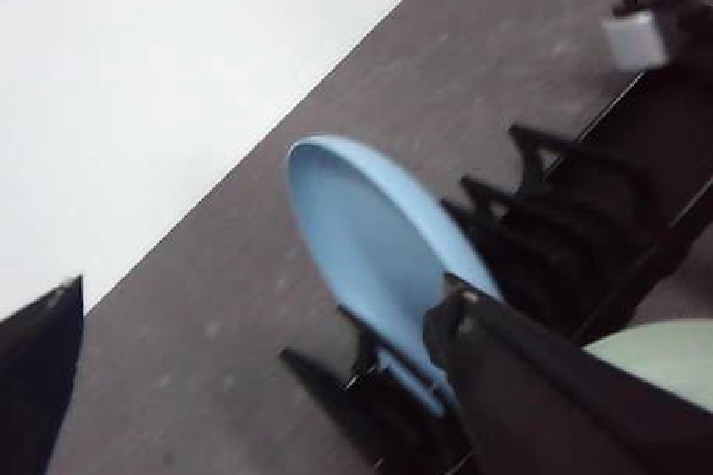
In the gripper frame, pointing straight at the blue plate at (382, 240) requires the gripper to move down.
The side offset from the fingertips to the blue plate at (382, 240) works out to 80 millimeters right.
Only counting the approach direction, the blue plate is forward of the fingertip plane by 302 millimeters.
